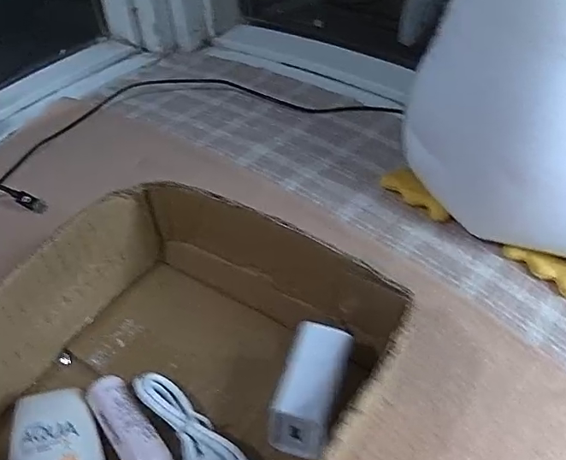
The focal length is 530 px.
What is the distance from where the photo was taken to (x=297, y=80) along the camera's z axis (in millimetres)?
515

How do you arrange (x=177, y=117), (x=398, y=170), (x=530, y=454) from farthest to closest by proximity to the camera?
1. (x=177, y=117)
2. (x=398, y=170)
3. (x=530, y=454)

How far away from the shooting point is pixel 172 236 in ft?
0.991

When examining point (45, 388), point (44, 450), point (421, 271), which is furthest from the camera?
point (421, 271)

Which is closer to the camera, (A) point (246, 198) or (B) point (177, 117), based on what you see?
(A) point (246, 198)

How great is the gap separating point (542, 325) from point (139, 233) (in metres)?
0.238

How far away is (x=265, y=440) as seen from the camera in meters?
0.222

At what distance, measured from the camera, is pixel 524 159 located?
0.273 m

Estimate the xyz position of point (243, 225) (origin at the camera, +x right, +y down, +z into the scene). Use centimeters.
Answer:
(-1.9, -0.2, 25.9)

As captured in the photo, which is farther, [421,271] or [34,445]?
[421,271]

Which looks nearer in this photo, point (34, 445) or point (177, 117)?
point (34, 445)

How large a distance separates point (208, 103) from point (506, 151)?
0.966 ft

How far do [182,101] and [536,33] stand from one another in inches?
13.27

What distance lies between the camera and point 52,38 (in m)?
0.543

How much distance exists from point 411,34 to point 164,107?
24.6 centimetres

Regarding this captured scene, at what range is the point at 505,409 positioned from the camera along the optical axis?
0.237 meters

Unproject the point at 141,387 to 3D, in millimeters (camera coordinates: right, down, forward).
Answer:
(-64, 70, 223)

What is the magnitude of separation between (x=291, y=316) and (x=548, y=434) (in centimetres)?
14.6

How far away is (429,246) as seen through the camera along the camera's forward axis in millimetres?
329

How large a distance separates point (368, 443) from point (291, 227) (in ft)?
0.343

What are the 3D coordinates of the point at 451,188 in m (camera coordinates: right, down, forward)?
(0.105, -0.030, 0.322)

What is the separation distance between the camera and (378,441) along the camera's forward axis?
22.6 centimetres

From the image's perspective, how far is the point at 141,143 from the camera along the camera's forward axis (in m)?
0.437
